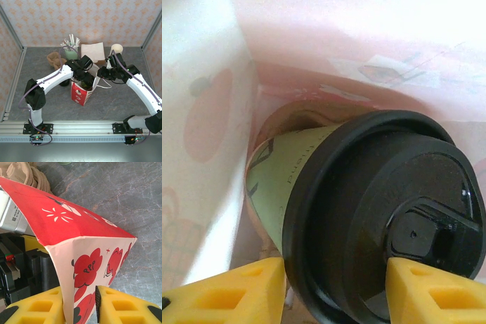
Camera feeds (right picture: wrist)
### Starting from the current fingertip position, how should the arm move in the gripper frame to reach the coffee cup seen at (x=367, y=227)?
1.0 centimeters to the right / 1.7 centimeters up / 0.2 centimeters forward

